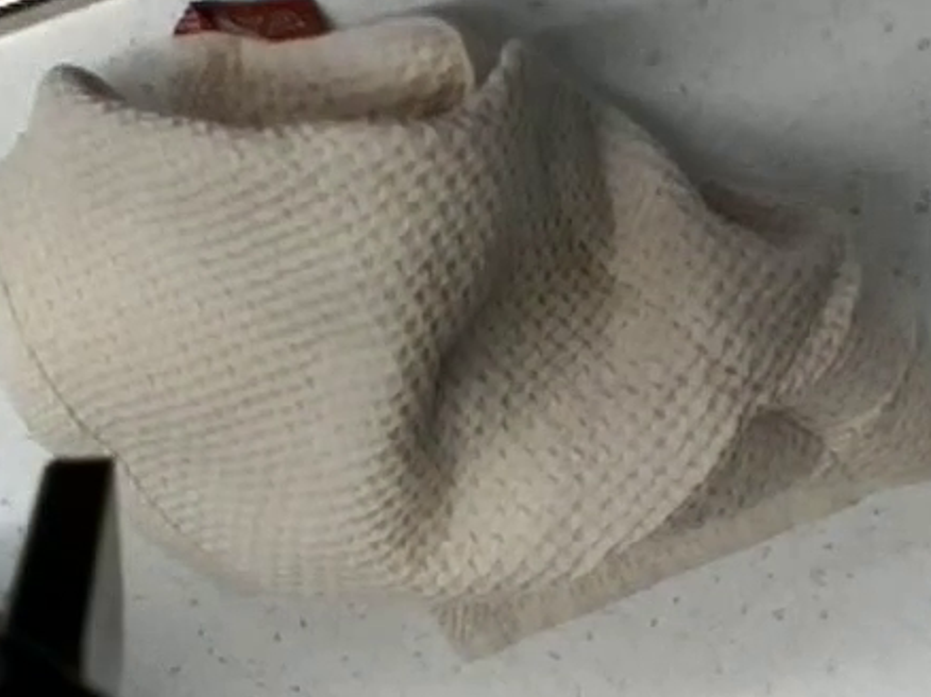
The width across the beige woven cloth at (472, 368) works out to 13.0 cm.
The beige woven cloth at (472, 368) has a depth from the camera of 33.6 cm.
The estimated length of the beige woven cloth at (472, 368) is 21.1 cm.
